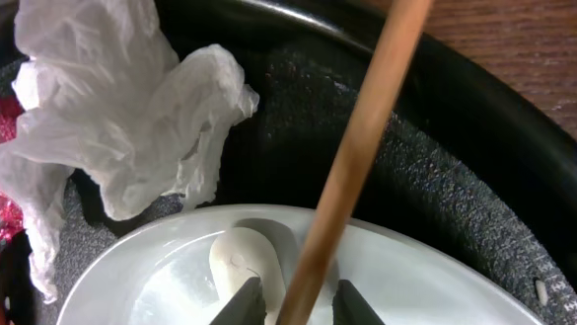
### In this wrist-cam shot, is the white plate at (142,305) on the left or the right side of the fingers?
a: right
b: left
b

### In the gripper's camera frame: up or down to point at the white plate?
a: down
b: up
a

